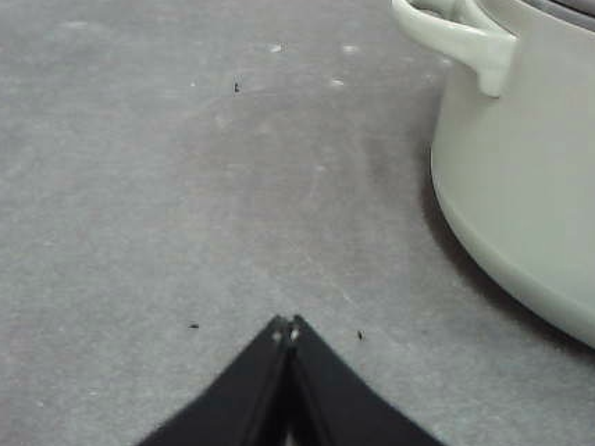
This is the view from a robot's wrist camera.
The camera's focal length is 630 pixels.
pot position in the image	column 584, row 193
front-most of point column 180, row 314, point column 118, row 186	point column 180, row 314
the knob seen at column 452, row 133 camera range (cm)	Not found
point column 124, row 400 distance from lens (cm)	24
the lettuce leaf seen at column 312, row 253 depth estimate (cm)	Can't see any lettuce leaf
